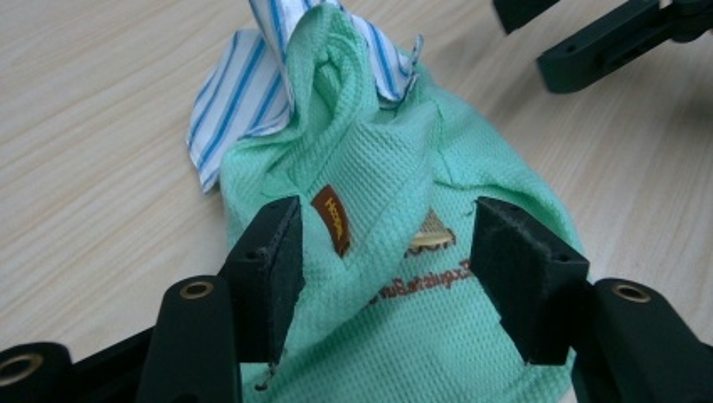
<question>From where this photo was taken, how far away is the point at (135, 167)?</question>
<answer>17.8 cm</answer>
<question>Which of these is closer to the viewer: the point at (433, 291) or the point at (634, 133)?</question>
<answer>the point at (433, 291)</answer>
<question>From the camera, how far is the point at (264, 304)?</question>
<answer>7.1 cm</answer>
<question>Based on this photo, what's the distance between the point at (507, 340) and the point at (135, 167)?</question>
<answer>18.8 cm</answer>
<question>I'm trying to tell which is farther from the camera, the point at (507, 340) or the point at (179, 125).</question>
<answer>the point at (179, 125)</answer>
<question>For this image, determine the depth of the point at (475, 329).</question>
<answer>15.1 cm</answer>
